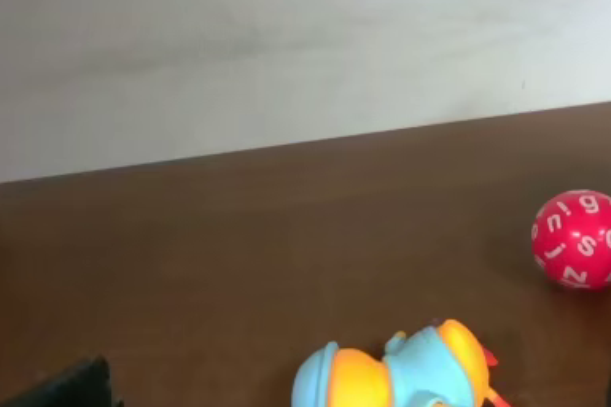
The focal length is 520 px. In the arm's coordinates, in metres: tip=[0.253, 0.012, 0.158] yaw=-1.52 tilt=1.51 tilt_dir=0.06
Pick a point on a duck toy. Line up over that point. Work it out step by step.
Duck toy: pixel (420, 390)
Going straight down, the gripper lands: below the image
Gap right in the image ≈ 0.007 m
Gap up in the image ≈ 0.105 m
Image right, in the arm's axes = (cos(yaw), sin(yaw)) = (cos(-1.52), sin(-1.52)) = (0.051, -0.999)
Image up, in the arm's axes = (-sin(yaw), cos(yaw)) = (0.999, 0.051)
Move = gap right · image right + gap up · image up = 0.007 · (0.051, -0.999) + 0.105 · (0.999, 0.051) = (0.105, -0.002) m
Target = tip + move = (0.253, 0.012) + (0.105, -0.002) = (0.358, 0.010) m
Distance to move = √(0.105² + (-0.002)²) = 0.105 m
Lined up before the move (within 0.02 m)? 0.105 ≥ 0.02, so no
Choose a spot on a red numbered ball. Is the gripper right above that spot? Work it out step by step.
Red numbered ball: pixel (583, 228)
Going straight down, the gripper lands: below the image
Gap right in the image ≈ 0.118 m
Gap up in the image ≈ 0.202 m
Image right, in the arm's axes = (cos(yaw), sin(yaw)) = (cos(-1.52), sin(-1.52)) = (0.051, -0.999)
Image up, in the arm's axes = (-sin(yaw), cos(yaw)) = (0.999, 0.051)
Move = gap right · image right + gap up · image up = 0.118 · (0.051, -0.999) + 0.202 · (0.999, 0.051) = (0.208, -0.108) m
Target = tip + move = (0.253, 0.012) + (0.208, -0.108) = (0.461, -0.096) m
Distance to move = √(0.208² + (-0.108)²) = 0.234 m
Lined up (within 0.02 m)? 0.234 ≥ 0.02, so no
